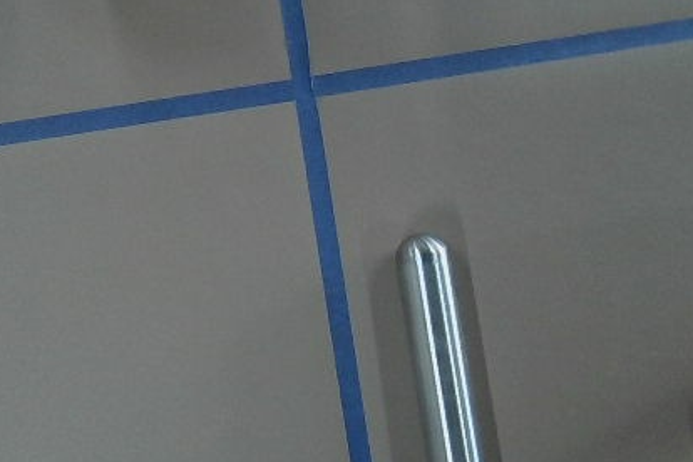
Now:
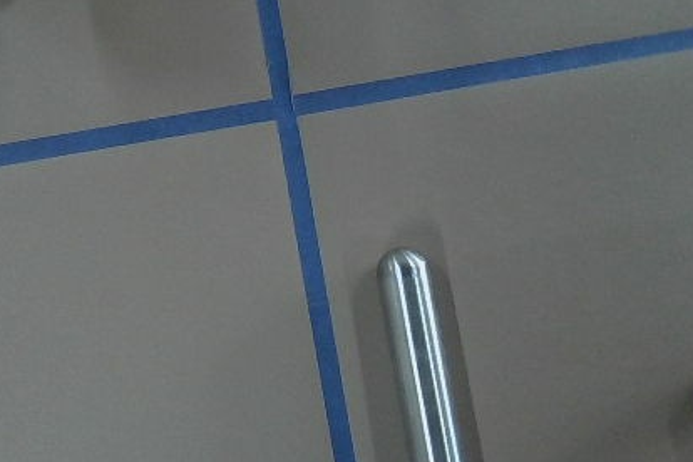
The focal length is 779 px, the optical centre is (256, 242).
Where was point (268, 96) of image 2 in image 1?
[287, 76]
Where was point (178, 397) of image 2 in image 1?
[190, 383]
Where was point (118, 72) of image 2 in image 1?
[133, 50]
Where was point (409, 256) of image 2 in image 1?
[429, 243]
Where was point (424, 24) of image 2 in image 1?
[447, 5]
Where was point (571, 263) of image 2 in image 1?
[593, 252]
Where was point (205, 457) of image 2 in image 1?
[217, 445]
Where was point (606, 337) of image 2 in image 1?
[628, 328]
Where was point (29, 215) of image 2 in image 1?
[40, 195]
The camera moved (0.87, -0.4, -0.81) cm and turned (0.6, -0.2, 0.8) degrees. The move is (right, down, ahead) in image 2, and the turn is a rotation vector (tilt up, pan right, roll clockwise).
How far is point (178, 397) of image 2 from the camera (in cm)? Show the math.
Match in image 1: (190, 383)
Lens distortion: small
With the camera's turn undone = (190, 383) rotated by (-0.6, 0.2, -0.8) degrees = (195, 392)
Parallax in x = 195 − 178 = 17 px
Pixels from centre = 195 − 256 = -61 px
Depth = (focal length × move right − pixels from centre × move ahead) / parallax = (779 × 0.87 − (-61) × (-0.81)) / 17 = (677.73 − 49.41) / 17 = 628.32 / 17 = 37.0 cm
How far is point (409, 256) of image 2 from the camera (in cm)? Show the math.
Match in image 1: (429, 243)
Lens distortion: small
With the camera's turn undone = (429, 243) rotated by (-0.6, 0.2, -0.8) degrees = (432, 249)
Parallax in x = 432 − 409 = 23 px
Pixels from centre = 432 − 256 = 176 px
Depth = (focal length × move right − pixels from centre × move ahead) / parallax = (779 × 0.87 − 176 × (-0.81)) / 23 = (677.73 − (-142.56)) / 23 = 820.29 / 23 = 35.7 cm
